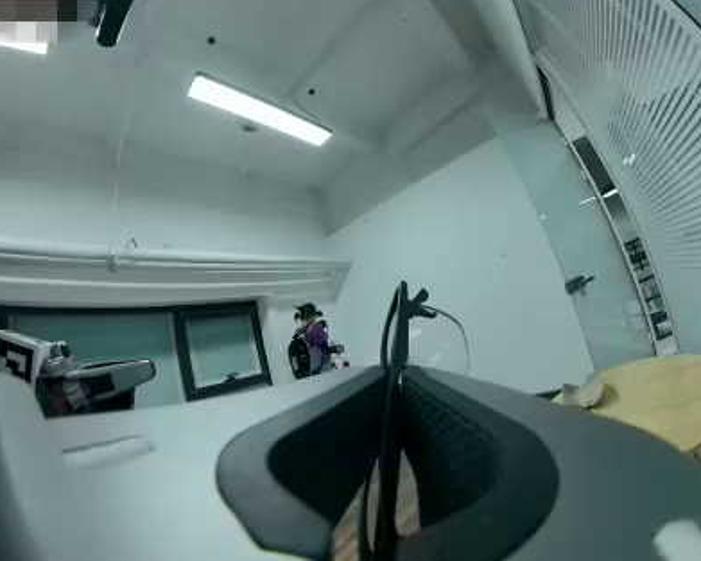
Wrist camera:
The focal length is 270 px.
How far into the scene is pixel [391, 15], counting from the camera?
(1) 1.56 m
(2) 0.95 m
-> 1
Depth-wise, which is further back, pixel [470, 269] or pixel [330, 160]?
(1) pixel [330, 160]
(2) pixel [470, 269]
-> 1
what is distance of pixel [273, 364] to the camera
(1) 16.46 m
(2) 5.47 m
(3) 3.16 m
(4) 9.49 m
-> 3
